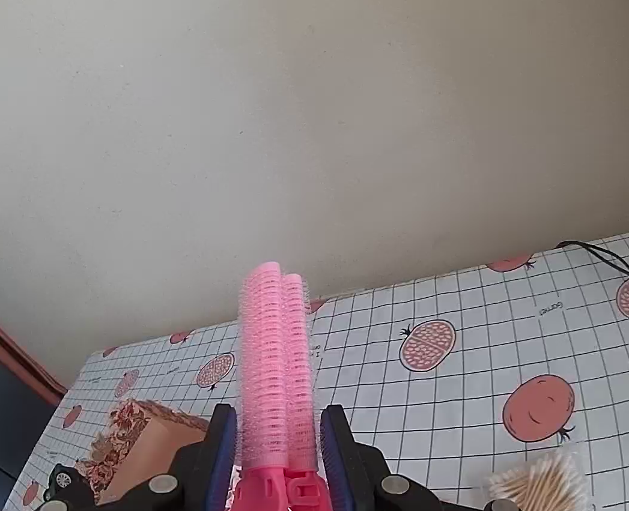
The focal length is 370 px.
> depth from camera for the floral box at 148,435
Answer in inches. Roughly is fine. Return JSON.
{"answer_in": 15}
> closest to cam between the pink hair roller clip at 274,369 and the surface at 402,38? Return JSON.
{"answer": "pink hair roller clip at 274,369"}
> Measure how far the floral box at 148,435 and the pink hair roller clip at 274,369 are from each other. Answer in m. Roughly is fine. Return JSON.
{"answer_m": 0.37}
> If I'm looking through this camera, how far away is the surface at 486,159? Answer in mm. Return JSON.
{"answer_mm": 407}
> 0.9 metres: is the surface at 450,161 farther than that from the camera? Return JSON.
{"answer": false}
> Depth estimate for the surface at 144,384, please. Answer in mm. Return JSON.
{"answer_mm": 616}
